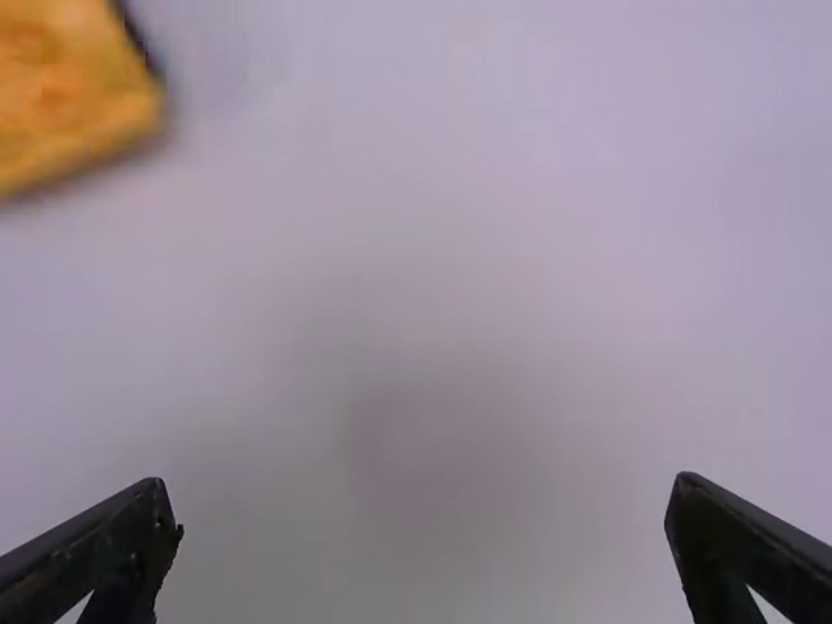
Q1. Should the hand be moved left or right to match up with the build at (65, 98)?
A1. left

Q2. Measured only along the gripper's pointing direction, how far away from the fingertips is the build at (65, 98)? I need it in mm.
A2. about 51 mm

